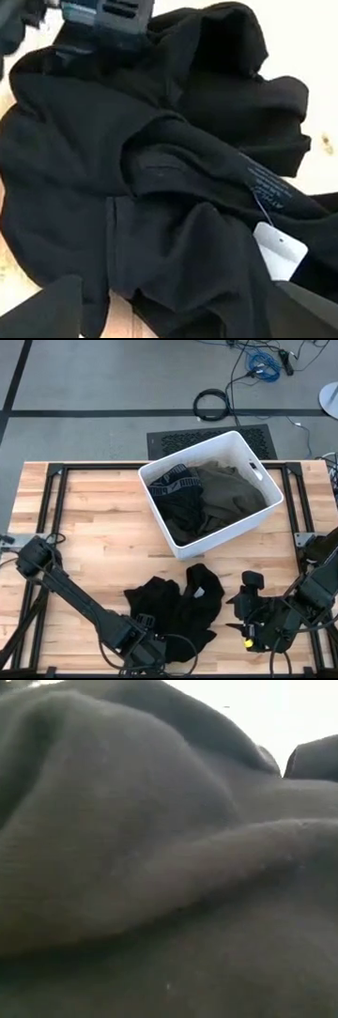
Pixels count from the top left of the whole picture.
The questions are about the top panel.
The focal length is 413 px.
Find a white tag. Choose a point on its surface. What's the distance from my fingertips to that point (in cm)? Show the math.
Where the fingertips would meet: pixel (177, 296), depth ≈ 10.9 cm
White tag: pixel (279, 252), depth ≈ 27.8 cm
Ahead = object depth − fingertip depth = 27.8 − 10.9 = 16.9 cm
Right of the fingertips ≈ 8.5 cm
Down from the fingertips ≈ -0.1 cm
Distance = √(ahead² + right² + down²) = √(16.9² + 8.5² + (-0.1)²) = 18.9 cm
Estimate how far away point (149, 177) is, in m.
0.278
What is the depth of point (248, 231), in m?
0.275
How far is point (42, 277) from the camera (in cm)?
30.3
